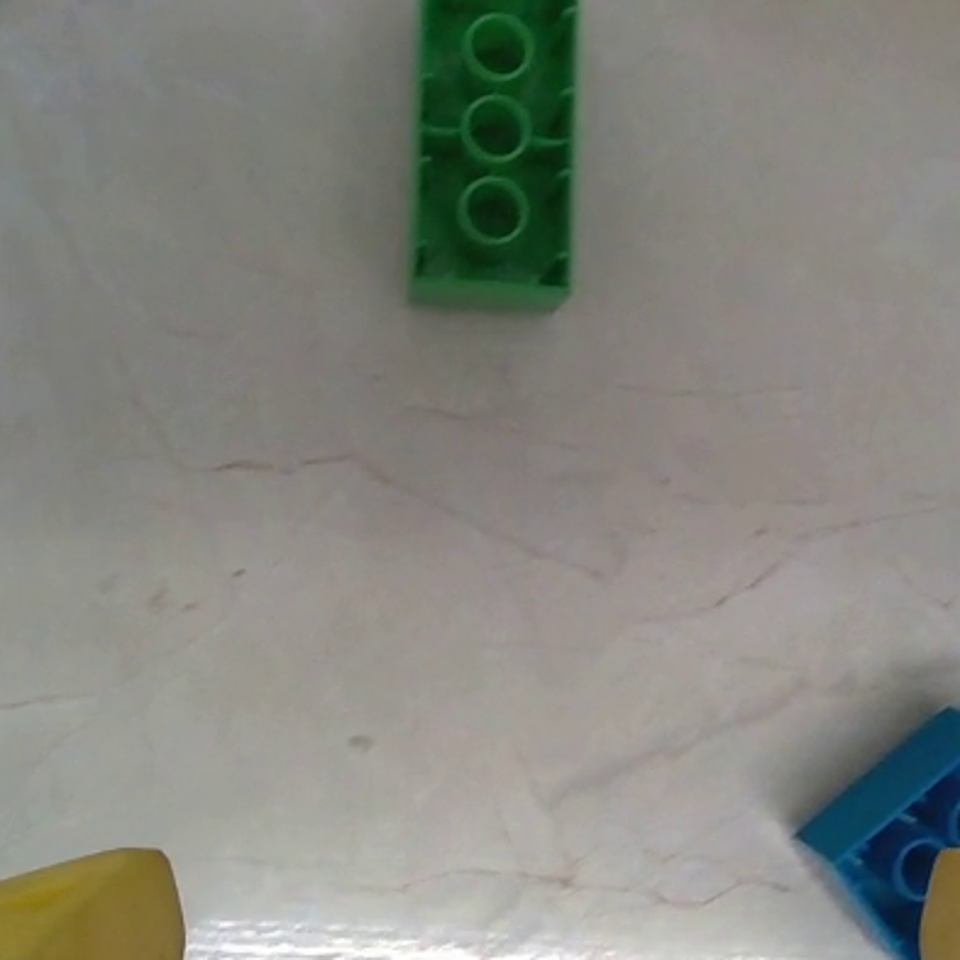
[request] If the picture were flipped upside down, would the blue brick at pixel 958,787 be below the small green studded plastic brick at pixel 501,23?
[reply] No
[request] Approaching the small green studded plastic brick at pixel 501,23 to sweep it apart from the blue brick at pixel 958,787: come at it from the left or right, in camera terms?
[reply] Right
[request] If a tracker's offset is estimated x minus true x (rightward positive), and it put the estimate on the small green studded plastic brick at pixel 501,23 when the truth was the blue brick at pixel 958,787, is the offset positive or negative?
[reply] Negative
